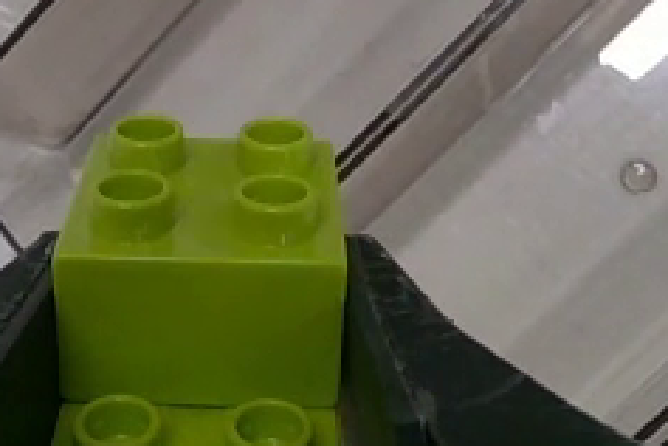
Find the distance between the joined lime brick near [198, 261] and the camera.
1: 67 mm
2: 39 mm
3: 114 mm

3: 114 mm

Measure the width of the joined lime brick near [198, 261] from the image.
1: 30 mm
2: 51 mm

1: 30 mm

